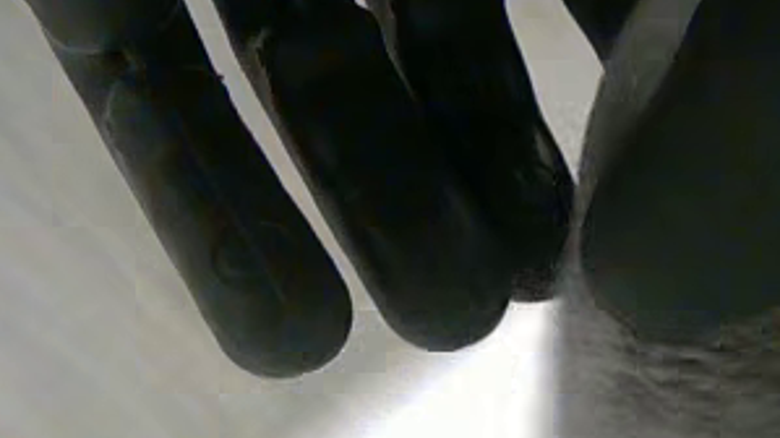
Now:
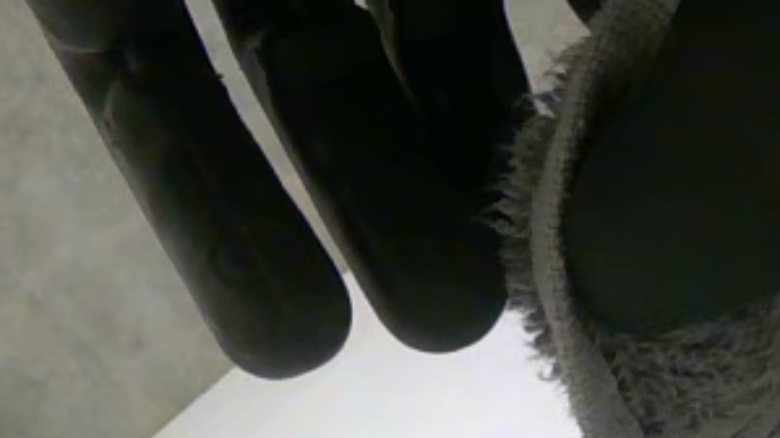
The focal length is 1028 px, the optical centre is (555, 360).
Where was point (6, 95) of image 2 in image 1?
out of view
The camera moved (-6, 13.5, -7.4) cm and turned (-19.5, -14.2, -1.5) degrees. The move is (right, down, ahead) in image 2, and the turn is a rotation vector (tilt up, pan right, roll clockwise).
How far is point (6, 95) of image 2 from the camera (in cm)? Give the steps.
In image 1: out of view, so can't triangulate
Depth by eye ≈ 63.4 cm
